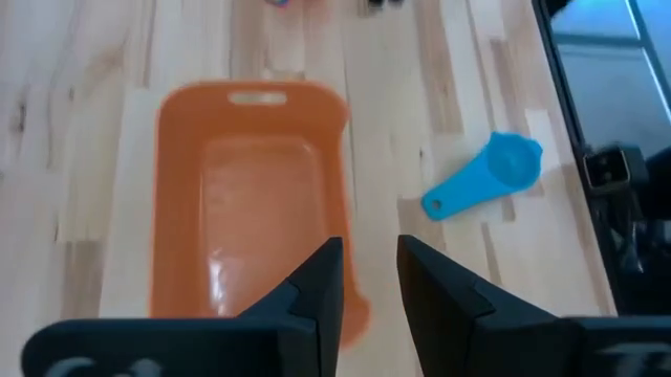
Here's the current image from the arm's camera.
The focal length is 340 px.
Going 8 centimeters along the direction the fingers point: short of the orange basket at x=250, y=199 still? yep
Is the orange basket at x=250, y=199 leftward or rightward of the gripper? Answer in a sentence. Relative to the gripper, the orange basket at x=250, y=199 is on the left.
Is the light blue cup at x=501, y=172 positioned to the left or right of the gripper in this frame? Answer in a sentence. The side of the gripper that the light blue cup at x=501, y=172 is on is the right.
What is the depth gap between the gripper fingertips and the light blue cup at x=501, y=172, along the approach direction only (centimeters)? Roughly is fine. Answer in a sentence. The axial distance from the jaws to the light blue cup at x=501, y=172 is 24 centimeters.
